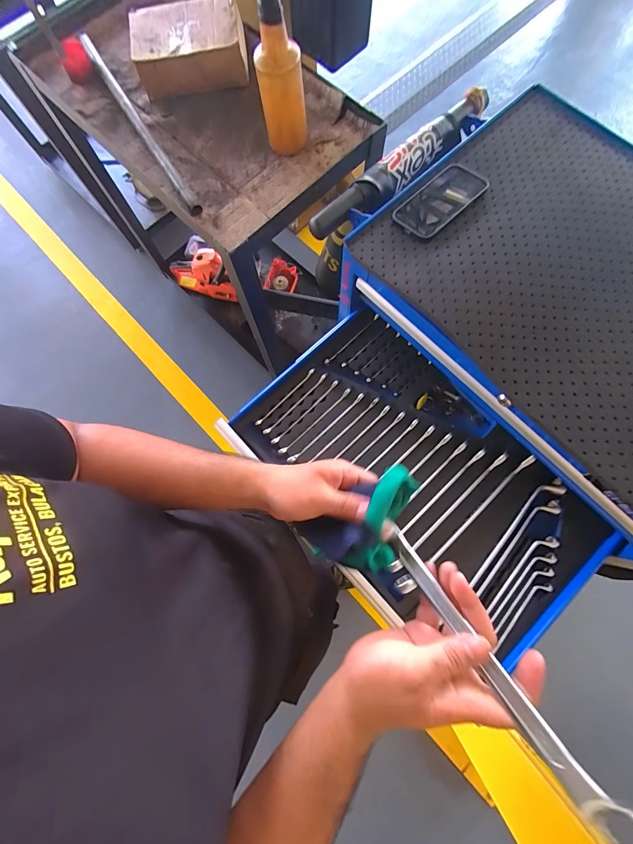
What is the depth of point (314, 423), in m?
0.616
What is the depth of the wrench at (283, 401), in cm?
63.5
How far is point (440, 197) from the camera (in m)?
0.524
